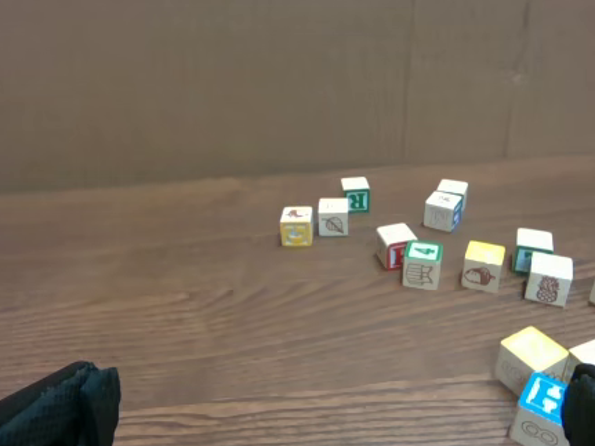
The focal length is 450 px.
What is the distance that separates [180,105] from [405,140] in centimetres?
30.7

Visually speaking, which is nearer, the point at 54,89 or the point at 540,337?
the point at 540,337

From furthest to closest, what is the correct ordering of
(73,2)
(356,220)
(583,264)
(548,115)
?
(548,115), (73,2), (356,220), (583,264)

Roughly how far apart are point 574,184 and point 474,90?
175 mm

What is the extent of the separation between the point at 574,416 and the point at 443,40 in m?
0.553

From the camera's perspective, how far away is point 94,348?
0.349 m

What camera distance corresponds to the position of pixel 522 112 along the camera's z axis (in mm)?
596

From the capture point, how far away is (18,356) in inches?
13.66

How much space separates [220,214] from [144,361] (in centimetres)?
22.8

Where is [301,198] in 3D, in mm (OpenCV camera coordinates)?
(6, -30, 554)

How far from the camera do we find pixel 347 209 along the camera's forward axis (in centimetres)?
45.4

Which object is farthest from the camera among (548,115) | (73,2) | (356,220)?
(548,115)

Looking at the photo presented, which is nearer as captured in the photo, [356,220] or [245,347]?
[245,347]

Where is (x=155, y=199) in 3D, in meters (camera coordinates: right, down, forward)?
(-0.179, -0.029, 0.579)

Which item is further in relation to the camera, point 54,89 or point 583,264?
point 54,89

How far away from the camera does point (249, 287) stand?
401 mm

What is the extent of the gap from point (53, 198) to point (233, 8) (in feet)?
1.105

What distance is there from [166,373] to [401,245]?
218 millimetres

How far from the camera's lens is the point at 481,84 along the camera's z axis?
579 millimetres

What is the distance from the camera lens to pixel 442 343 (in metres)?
0.323

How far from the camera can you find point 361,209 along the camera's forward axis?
1.662 ft

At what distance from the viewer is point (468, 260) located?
365 millimetres

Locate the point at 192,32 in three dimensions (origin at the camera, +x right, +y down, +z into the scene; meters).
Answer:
(-0.127, -0.233, 0.559)
